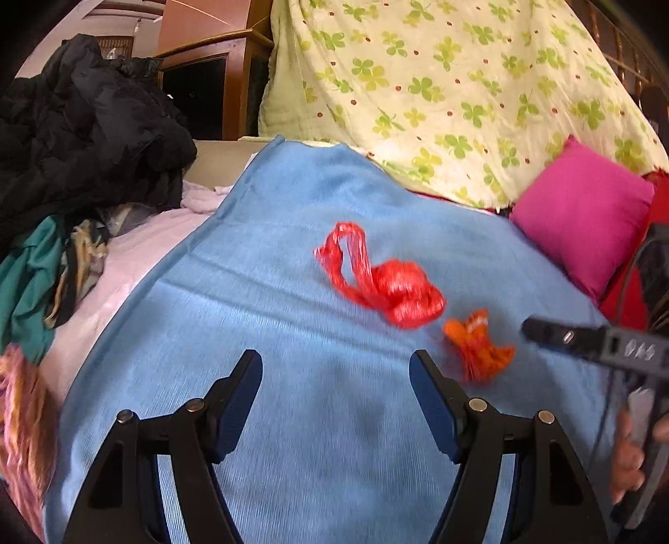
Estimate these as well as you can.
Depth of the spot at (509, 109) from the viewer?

23.1 inches or so.

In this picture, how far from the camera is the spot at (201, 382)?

Maybe 6.6 inches.

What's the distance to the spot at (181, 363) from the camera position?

6.9 inches or so.

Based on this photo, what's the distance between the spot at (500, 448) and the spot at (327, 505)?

The distance is about 4.7 inches.

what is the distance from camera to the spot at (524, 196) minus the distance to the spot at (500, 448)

I'd say 19.3 inches.

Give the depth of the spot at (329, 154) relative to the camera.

It's 19.3 inches away.

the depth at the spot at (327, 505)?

About 4.5 inches.

